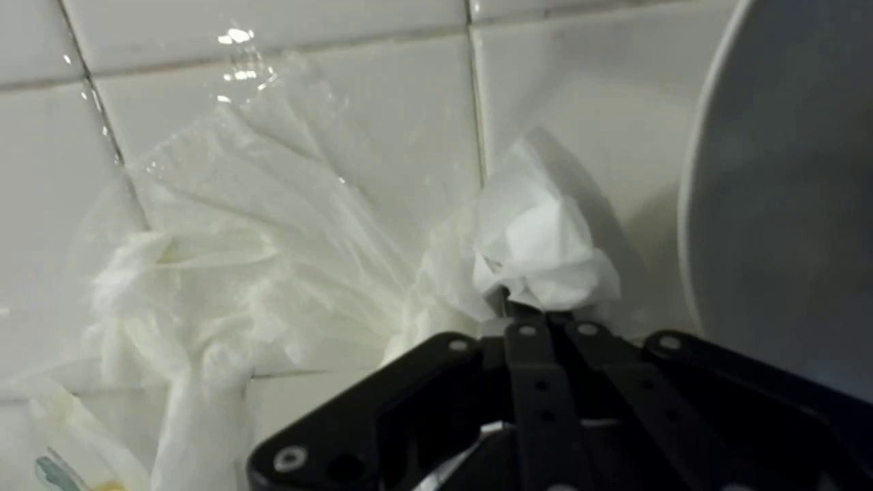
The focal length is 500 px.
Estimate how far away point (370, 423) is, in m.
0.093
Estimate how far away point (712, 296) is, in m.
0.146
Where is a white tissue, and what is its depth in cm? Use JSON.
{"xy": [541, 260], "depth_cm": 14.3}
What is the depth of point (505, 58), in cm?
14.5
